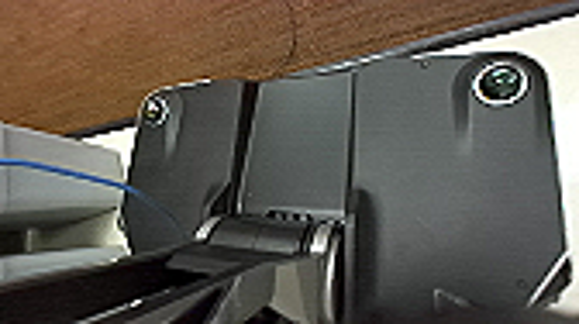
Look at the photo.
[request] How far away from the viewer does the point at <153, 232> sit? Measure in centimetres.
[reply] ~52.2 cm.
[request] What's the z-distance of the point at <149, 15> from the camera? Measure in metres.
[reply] ~0.958 m.
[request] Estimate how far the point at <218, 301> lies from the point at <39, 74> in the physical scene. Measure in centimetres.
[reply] ~133.1 cm.
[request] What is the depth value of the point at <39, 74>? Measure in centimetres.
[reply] ~112.7 cm.
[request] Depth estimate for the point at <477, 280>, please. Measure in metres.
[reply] ~0.356 m.
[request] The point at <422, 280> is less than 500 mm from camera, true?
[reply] Yes.
